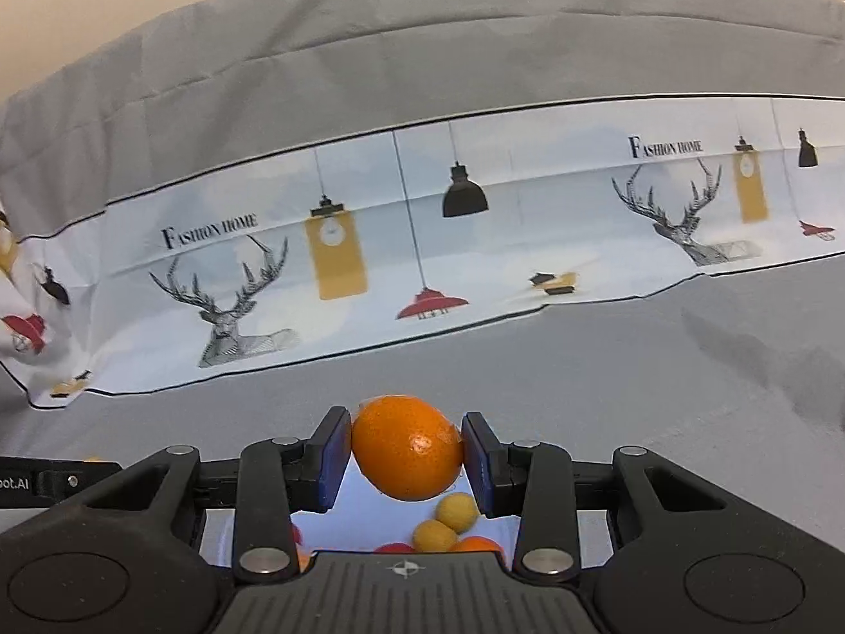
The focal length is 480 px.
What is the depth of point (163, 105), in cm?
52.3
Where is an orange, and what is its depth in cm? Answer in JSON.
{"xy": [409, 447], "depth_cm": 12.7}
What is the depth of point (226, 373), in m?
0.492
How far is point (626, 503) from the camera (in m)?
0.074
